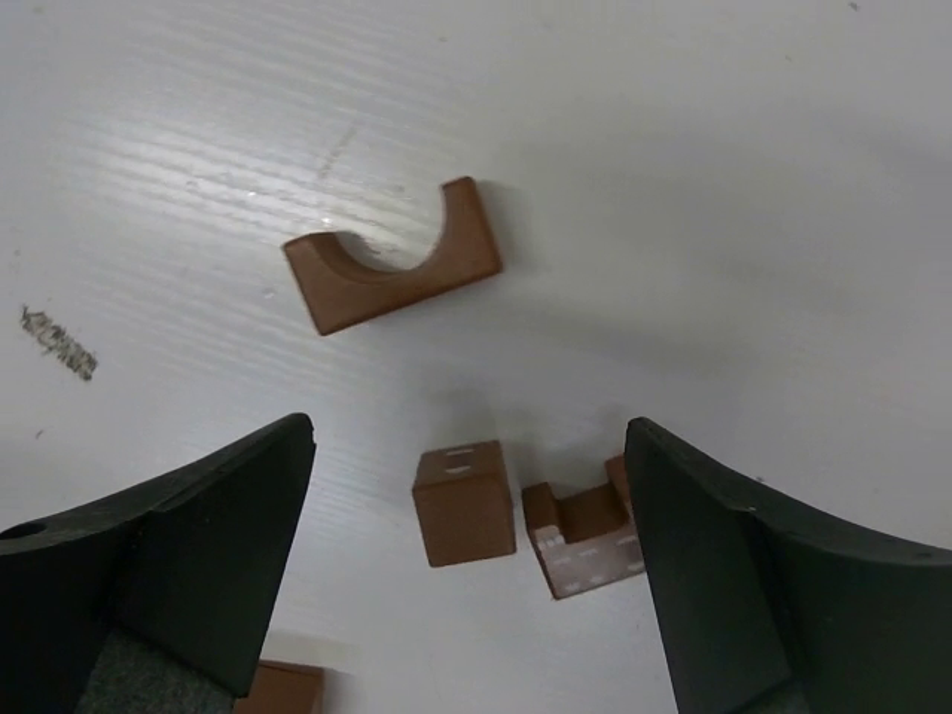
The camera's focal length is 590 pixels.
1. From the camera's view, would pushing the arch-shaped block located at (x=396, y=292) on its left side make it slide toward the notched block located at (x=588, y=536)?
yes
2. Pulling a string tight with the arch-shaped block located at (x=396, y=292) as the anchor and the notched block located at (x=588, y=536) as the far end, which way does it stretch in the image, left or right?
right
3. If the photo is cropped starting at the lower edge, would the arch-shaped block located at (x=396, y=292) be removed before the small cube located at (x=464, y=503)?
no
